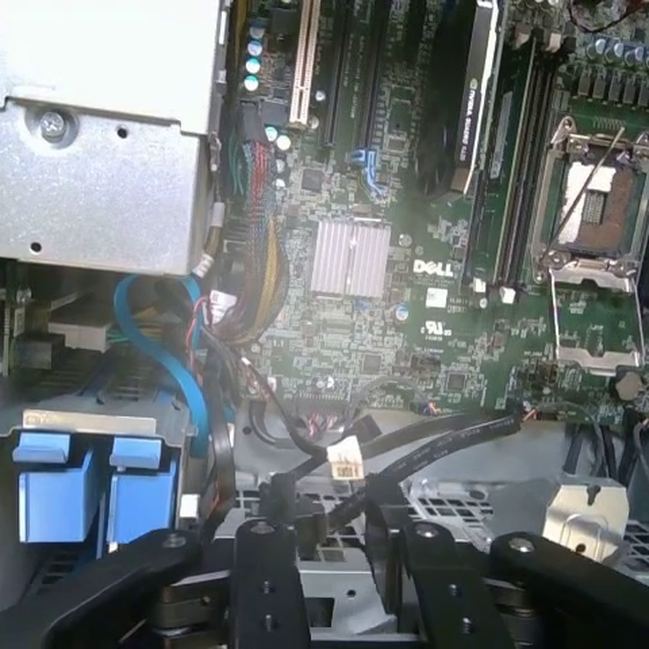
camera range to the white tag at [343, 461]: 215 millimetres
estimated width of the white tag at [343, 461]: 13 millimetres
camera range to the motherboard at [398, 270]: 324 millimetres
